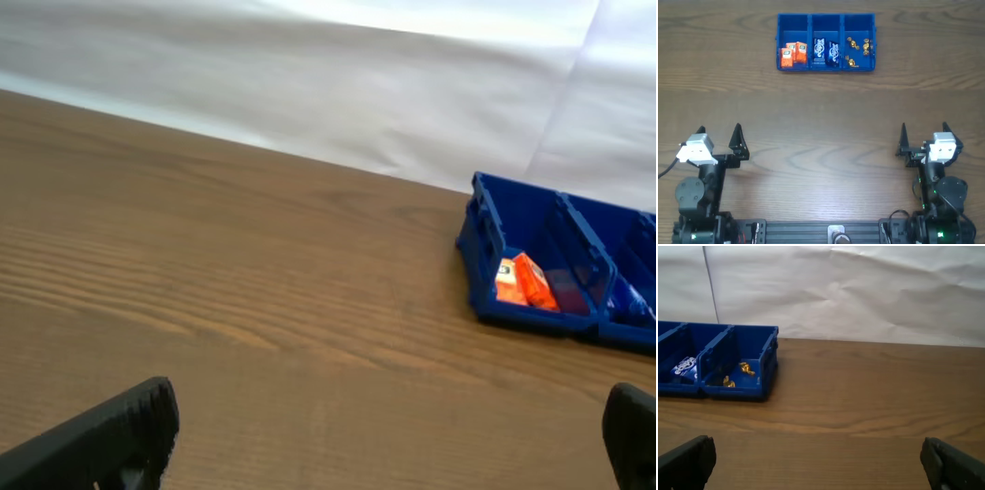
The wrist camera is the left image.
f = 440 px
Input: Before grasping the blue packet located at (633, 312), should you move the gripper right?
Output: Yes.
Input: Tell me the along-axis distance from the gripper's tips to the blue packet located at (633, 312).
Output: 267 mm.
